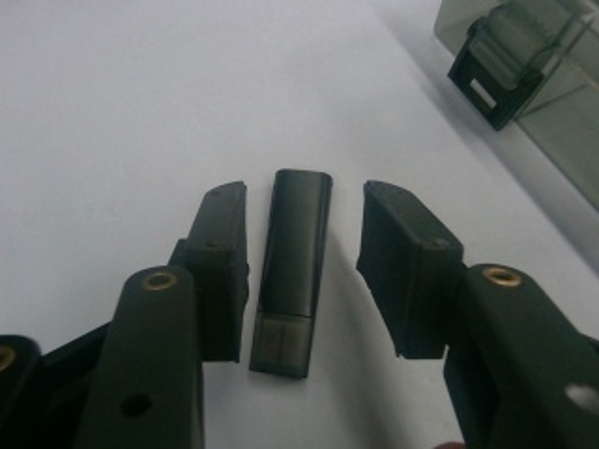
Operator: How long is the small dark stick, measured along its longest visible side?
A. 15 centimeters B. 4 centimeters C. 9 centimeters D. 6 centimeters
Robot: D.
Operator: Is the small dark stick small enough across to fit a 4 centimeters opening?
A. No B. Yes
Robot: B.
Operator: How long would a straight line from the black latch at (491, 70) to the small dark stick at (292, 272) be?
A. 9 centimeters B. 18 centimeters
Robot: A.
